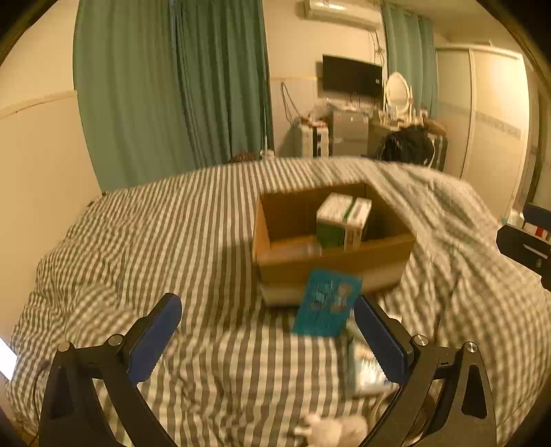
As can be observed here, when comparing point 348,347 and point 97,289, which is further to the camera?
point 97,289

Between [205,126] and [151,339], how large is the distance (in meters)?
2.42

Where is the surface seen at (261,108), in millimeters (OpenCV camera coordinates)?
(-62, -1391, 2027)

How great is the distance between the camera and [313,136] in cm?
174.2

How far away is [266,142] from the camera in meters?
2.23

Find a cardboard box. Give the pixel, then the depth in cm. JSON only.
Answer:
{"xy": [330, 265], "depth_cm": 24.3}

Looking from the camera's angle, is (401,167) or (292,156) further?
(292,156)

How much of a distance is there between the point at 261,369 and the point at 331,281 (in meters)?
0.14

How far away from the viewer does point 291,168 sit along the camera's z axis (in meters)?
0.66

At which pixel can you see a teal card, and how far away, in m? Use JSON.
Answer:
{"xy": [328, 306], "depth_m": 0.245}

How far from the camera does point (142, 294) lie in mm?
341

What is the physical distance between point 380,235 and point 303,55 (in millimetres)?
2276

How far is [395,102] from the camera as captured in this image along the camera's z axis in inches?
70.09

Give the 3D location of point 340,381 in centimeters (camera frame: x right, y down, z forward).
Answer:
(9.2, 18.2, 20.7)

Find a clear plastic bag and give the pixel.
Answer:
(303,247)

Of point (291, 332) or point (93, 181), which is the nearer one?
point (291, 332)

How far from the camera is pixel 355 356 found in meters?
0.22

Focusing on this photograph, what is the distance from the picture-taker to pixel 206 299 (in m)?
0.33

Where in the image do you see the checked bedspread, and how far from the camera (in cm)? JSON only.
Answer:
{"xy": [192, 247], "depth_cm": 43.8}

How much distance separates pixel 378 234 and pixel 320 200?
0.13 m

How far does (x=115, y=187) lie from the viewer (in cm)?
83.9
